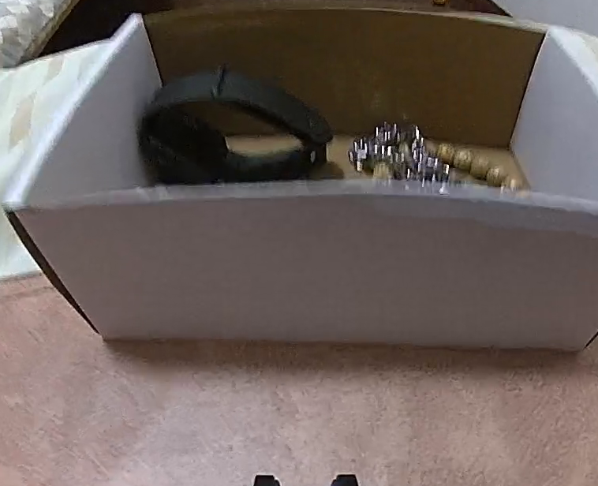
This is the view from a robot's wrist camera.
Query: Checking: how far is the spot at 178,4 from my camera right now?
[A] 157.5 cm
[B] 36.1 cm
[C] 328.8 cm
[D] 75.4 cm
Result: [A] 157.5 cm
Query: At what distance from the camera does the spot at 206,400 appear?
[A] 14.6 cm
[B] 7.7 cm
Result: [A] 14.6 cm
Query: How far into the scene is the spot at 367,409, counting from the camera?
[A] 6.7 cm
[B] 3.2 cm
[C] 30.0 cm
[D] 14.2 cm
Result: [D] 14.2 cm
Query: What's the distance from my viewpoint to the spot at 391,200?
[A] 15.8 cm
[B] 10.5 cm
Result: [B] 10.5 cm
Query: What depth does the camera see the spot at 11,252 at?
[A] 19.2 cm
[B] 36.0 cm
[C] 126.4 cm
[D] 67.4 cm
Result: [A] 19.2 cm
